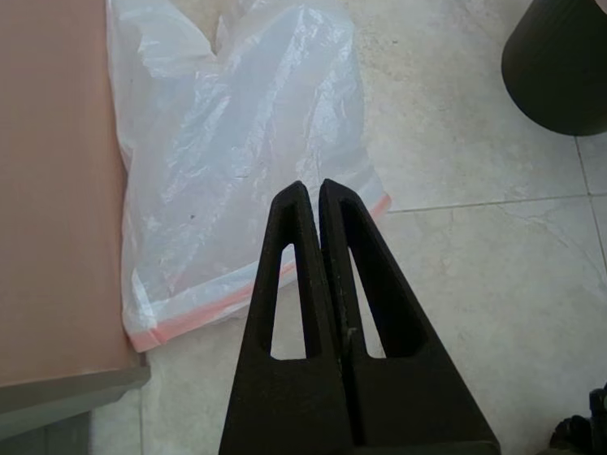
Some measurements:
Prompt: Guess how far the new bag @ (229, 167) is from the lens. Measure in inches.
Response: 22.8 in

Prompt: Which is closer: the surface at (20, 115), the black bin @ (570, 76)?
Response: the surface at (20, 115)

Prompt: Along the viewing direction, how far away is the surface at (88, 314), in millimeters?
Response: 470 mm

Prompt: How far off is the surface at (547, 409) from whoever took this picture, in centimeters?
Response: 67.2 cm

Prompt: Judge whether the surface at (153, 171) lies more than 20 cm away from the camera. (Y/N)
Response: Y

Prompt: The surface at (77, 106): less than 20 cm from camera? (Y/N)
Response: N

